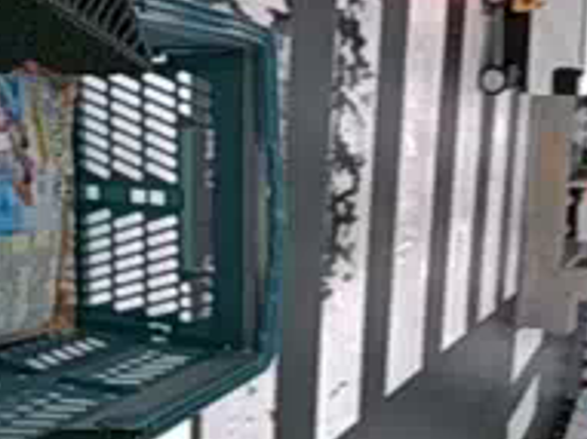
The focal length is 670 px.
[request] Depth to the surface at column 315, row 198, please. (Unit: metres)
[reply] 2.40
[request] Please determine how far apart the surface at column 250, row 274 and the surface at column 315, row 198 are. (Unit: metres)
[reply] 2.01
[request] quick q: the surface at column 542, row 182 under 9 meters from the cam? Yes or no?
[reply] Yes.
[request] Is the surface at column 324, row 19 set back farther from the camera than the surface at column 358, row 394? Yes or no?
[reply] No.
